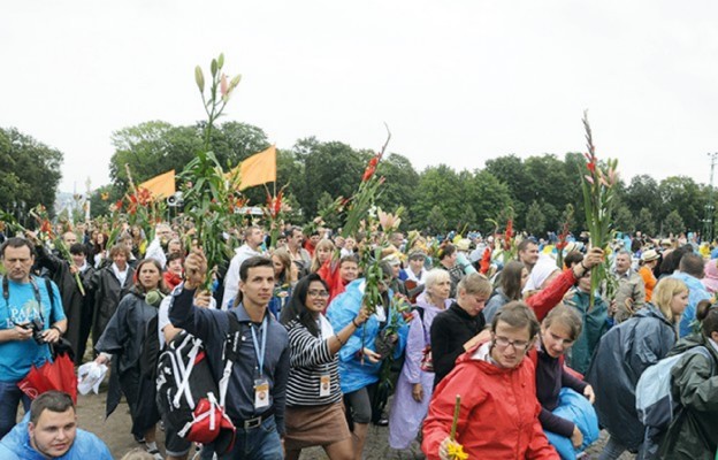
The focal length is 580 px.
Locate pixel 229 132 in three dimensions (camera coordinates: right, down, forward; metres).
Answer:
(-15.96, -11.99, 72.06)

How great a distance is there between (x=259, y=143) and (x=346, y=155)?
1436cm

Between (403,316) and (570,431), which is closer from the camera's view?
(570,431)

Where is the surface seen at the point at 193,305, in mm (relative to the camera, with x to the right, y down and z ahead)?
(-907, 414, 3211)

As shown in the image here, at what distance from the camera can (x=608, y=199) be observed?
377 centimetres

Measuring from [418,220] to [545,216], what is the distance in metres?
16.8

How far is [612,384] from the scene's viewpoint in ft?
16.5

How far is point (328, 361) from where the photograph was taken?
14.0 feet

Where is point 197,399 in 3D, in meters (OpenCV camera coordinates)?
(-0.91, 0.96, 3.30)

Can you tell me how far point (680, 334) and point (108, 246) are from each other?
7756 millimetres

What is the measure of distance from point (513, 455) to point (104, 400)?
6.10m

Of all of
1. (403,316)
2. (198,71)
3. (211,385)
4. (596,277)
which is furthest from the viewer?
(403,316)

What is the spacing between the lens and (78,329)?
8062mm

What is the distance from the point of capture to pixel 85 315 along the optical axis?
8242 millimetres

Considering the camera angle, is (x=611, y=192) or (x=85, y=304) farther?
(x=85, y=304)

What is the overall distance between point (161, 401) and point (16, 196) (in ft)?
190

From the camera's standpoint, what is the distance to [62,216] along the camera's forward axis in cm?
1130

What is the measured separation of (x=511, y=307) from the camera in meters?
2.85

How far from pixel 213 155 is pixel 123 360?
11.0 ft

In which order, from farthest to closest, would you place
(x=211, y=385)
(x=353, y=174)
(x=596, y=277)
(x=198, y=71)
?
1. (x=353, y=174)
2. (x=596, y=277)
3. (x=211, y=385)
4. (x=198, y=71)

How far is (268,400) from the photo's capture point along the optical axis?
3543mm

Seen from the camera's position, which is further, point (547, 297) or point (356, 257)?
point (356, 257)

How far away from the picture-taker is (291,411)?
438 cm
